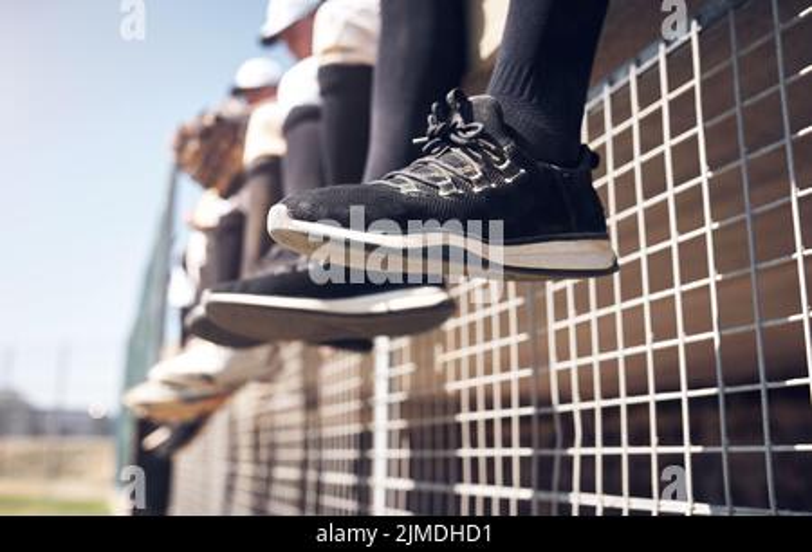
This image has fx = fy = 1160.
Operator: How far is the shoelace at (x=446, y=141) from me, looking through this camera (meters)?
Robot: 1.172 m
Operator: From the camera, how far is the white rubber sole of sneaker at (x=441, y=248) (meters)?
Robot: 1.093 m
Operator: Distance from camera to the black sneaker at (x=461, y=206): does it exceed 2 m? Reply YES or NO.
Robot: NO
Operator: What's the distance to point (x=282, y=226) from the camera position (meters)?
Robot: 1.080 m
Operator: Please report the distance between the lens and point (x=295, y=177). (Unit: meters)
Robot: 1.491 m
